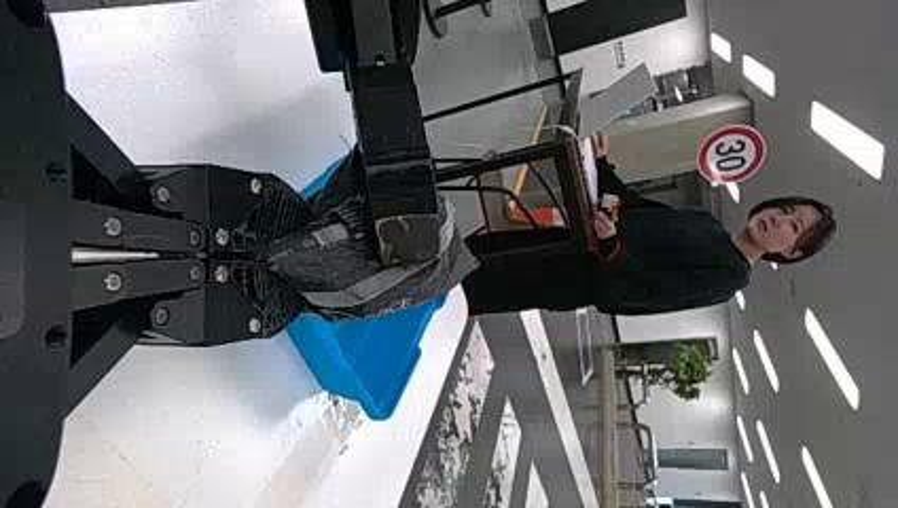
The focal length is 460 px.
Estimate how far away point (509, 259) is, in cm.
151.5
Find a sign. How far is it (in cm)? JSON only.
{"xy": [733, 147], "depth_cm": 321.1}
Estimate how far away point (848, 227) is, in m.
4.03
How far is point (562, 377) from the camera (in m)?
4.92
